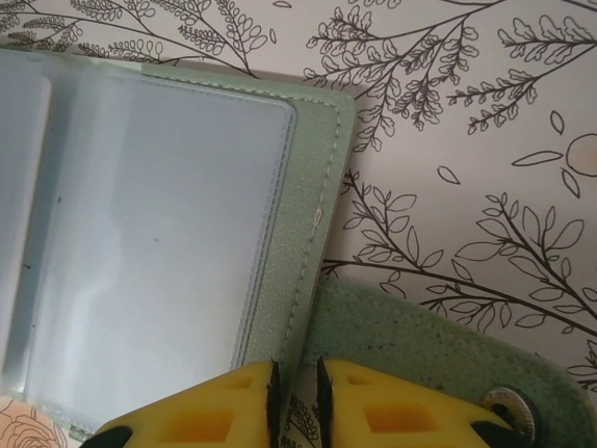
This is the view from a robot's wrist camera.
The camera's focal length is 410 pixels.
**How far does the snap strap @ <426, 339> lie from the point of view of this shot in millimeters? No need to be exact.**
~90 millimeters

**Compared with the spot at pixel <559, 446>, is the spot at pixel <7, 384> farther from the camera? Answer yes or no.**
yes

**Estimate depth: the spot at pixel <512, 273>. [millimeters] No need to be exact.**
~87 millimeters

